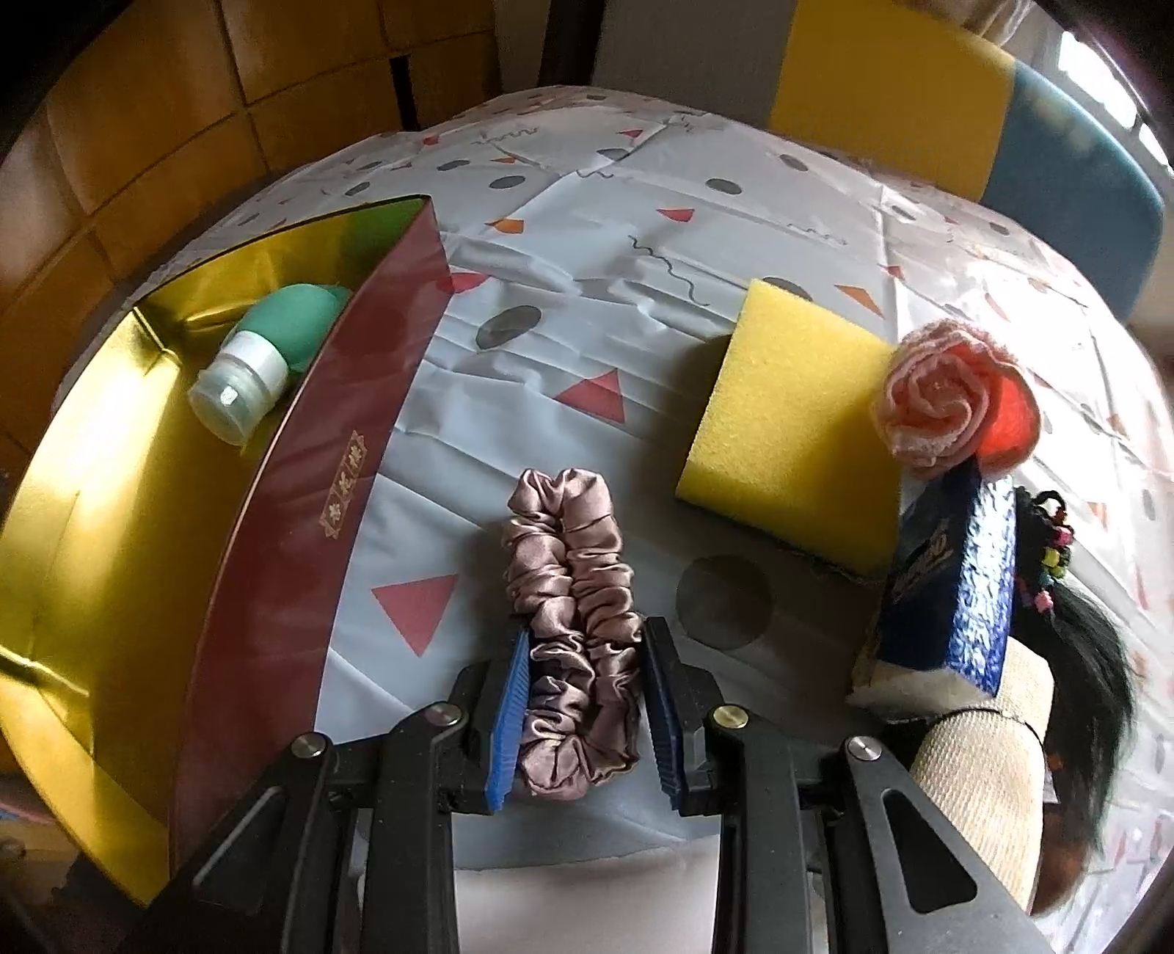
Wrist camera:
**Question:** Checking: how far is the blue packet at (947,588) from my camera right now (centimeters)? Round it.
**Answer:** 8 cm

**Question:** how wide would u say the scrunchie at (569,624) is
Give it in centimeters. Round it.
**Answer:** 3 cm

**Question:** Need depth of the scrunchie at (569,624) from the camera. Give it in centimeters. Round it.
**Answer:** 11 cm

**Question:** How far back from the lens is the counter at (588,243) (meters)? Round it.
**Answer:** 0.22 m

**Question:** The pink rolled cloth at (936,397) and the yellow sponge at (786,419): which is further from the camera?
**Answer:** the yellow sponge

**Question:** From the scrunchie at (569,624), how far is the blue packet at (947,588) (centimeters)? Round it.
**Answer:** 10 cm

